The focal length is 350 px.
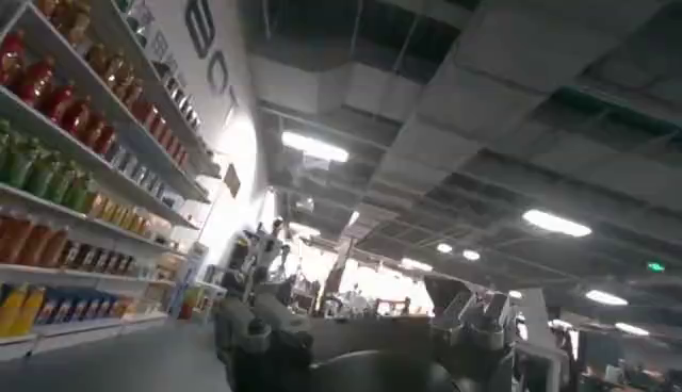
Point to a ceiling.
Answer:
(478, 117)

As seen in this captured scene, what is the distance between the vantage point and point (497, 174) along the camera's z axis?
5.165 m

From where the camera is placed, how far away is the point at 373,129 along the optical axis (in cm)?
574.3
